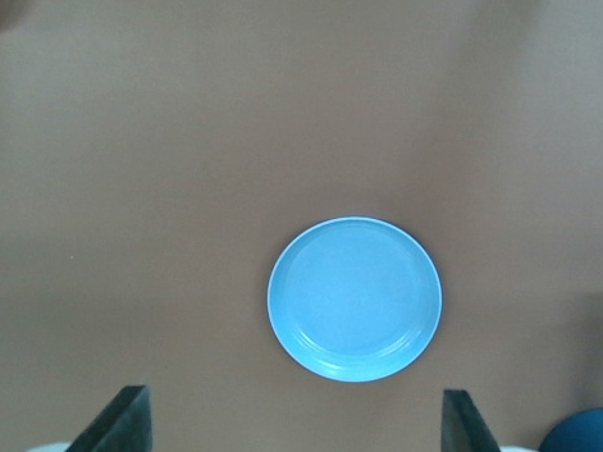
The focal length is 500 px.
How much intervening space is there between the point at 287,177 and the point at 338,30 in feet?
0.556

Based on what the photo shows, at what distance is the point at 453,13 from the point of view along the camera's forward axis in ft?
1.680

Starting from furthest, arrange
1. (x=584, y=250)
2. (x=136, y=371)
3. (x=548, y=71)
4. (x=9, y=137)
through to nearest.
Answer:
(x=136, y=371), (x=9, y=137), (x=584, y=250), (x=548, y=71)

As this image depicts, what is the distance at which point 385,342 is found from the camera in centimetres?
58.7

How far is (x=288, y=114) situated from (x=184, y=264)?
0.707 feet

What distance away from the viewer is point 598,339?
22.21 inches

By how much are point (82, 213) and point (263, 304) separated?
239 millimetres

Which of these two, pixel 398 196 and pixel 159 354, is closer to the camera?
pixel 398 196

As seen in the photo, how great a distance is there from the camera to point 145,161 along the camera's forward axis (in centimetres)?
58.1

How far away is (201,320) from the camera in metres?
0.612

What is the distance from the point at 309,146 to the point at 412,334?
0.822ft

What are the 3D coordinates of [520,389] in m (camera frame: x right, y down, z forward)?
(0.267, 0.200, 0.587)

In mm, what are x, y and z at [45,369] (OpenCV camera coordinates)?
(-324, 182, 648)

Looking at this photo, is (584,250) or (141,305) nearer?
(584,250)

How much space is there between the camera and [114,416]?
0.433 feet

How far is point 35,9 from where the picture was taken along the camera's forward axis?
560mm

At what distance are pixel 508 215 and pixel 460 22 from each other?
0.218 metres

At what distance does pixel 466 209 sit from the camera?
0.551m

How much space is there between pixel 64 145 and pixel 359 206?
1.140ft

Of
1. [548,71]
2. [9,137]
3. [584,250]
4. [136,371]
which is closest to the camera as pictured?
[548,71]

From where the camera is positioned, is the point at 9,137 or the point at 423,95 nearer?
the point at 423,95

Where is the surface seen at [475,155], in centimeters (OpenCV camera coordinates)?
(19.4, -7.8, 53.8)

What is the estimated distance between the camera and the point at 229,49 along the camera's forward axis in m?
0.545
